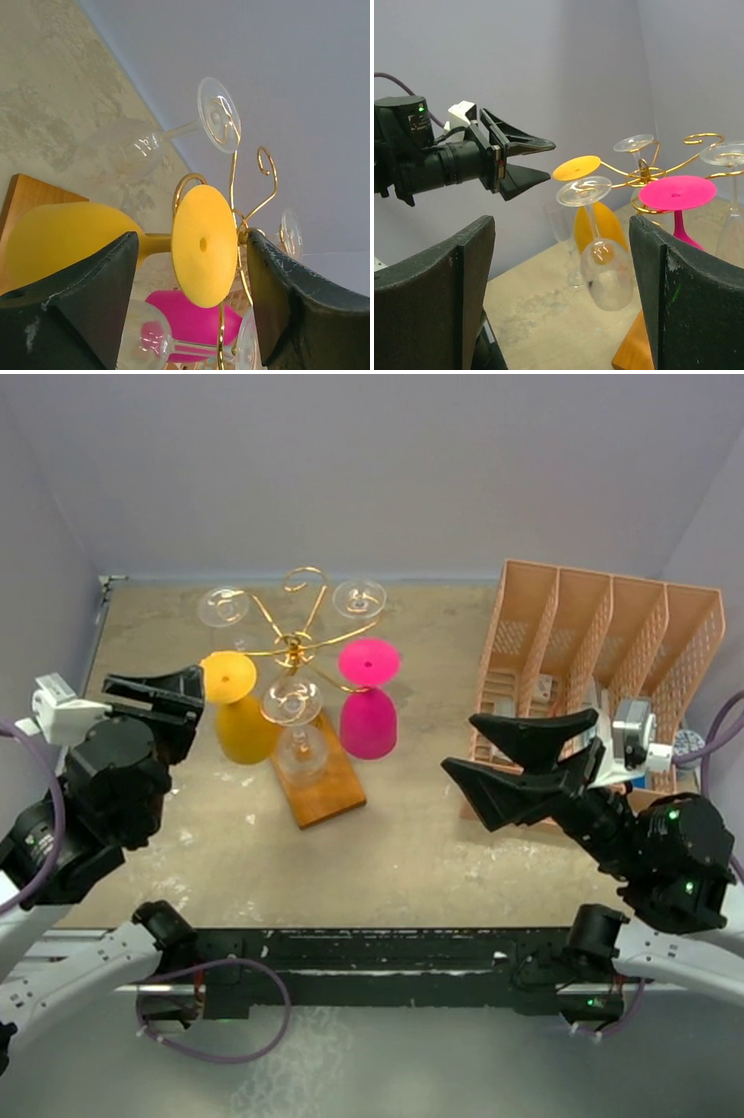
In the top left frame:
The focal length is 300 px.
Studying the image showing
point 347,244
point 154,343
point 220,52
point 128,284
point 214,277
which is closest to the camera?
point 128,284

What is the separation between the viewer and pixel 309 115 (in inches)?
25.78

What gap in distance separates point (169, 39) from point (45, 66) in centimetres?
25.3

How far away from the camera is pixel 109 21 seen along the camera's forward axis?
641mm

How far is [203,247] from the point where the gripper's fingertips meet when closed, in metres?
0.04

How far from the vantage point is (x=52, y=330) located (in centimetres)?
6.6

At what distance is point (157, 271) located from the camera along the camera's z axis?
25.91 inches

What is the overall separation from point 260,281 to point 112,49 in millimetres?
673

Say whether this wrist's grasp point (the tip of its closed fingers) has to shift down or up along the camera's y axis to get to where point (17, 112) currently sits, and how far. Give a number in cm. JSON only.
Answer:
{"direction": "up", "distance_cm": 13.3}

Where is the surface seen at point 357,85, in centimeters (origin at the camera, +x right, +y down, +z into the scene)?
(35.0, -20.1, 57.8)

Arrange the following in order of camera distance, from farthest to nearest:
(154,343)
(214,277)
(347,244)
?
(347,244), (154,343), (214,277)

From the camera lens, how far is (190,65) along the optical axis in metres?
0.66

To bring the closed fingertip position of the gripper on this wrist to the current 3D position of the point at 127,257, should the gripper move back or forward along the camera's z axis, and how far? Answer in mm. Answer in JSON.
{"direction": "back", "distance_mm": 21}

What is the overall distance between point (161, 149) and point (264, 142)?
19.11 inches

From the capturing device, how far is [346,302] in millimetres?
63

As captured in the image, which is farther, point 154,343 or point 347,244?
point 347,244

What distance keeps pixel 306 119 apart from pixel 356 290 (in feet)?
1.82

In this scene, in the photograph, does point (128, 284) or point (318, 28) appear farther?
point (318, 28)

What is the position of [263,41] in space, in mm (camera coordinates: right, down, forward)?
(154, -281, 578)

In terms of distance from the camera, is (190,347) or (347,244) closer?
(190,347)

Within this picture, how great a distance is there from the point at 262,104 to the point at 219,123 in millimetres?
455

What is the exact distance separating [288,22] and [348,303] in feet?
1.97

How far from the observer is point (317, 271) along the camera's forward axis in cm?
95.1

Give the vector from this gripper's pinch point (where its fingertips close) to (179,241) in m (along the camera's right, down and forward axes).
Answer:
(-0.007, 0.004, 0.014)

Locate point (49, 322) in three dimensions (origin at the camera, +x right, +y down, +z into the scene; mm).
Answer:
(-29, 29, 65)

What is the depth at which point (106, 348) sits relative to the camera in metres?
0.10

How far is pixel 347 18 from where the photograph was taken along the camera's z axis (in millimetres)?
506
